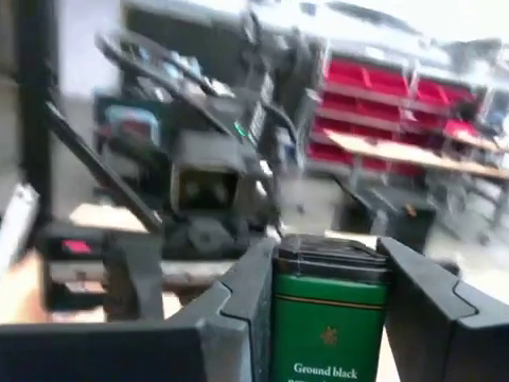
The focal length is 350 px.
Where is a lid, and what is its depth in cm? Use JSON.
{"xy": [312, 255], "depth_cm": 9.0}
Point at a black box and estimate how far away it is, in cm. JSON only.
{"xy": [382, 210], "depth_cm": 228.7}
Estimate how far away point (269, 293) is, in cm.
8.2
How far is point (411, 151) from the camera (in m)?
3.60
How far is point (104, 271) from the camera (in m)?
0.22
